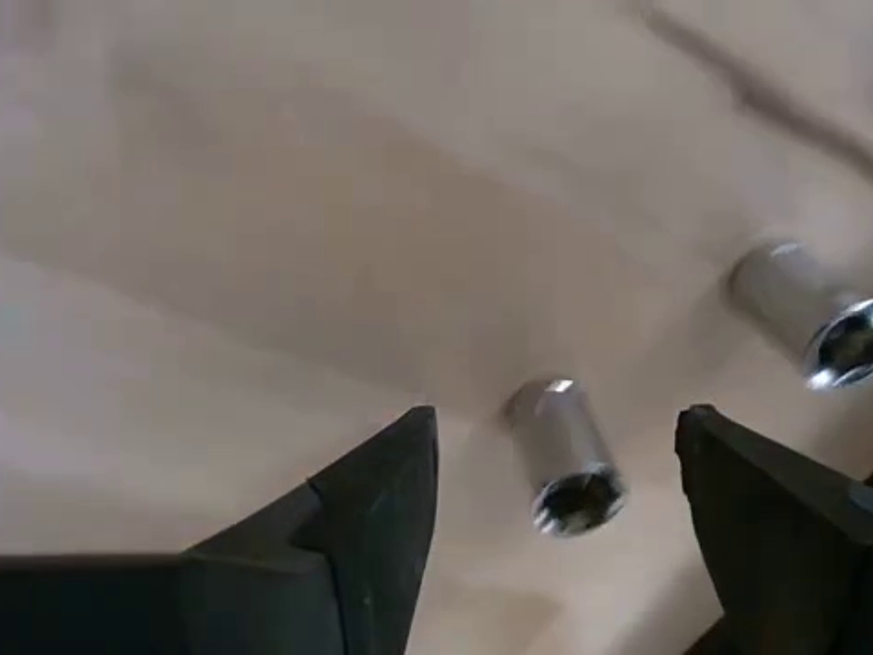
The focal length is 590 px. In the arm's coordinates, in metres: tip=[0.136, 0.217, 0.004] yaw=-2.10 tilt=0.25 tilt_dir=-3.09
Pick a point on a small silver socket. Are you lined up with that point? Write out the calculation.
Small silver socket: pixel (557, 457)
Where the gripper would land: (563, 424)
Error right in the image ≈ -0.001 m
Error up in the image ≈ -0.004 m
Image right, in the arm's axes = (cos(yaw), sin(yaw)) = (cos(-2.10), sin(-2.10)) = (-0.505, -0.863)
Image up, in the arm's axes = (-sin(yaw), cos(yaw)) = (0.863, -0.505)
Move = error right × image right + error up × image up = -0.001 × (-0.505, -0.863) + (-0.004) × (0.863, -0.505) = (-0.003, 0.003) m
Target = tip + move = (0.136, 0.217) + (-0.003, 0.003) = (0.133, 0.220) m
Distance to move = √((-0.003)² + 0.003²) = 0.004 m
Lined up (within 0.02 m)? 0.004 < 0.02, so yes
